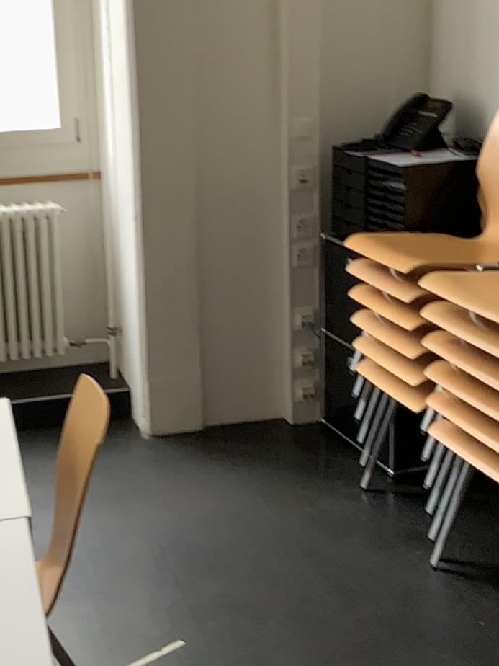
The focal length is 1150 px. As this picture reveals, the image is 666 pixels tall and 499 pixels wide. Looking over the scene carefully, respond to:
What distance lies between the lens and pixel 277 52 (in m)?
3.99

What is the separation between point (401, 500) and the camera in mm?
3740

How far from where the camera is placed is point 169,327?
410 cm

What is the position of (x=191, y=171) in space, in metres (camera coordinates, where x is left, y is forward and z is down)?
(0.21, 3.99, -0.57)

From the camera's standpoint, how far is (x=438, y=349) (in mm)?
3152

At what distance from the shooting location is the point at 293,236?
418cm

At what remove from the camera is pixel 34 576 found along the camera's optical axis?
6.15ft

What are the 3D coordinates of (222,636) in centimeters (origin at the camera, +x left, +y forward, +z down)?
(7, 295, 76)

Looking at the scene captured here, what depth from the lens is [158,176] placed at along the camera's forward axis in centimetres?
393

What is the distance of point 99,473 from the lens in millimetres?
3914

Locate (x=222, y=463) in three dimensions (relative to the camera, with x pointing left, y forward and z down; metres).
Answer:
(0.09, 4.03, 0.45)

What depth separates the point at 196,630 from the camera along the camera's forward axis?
297 cm
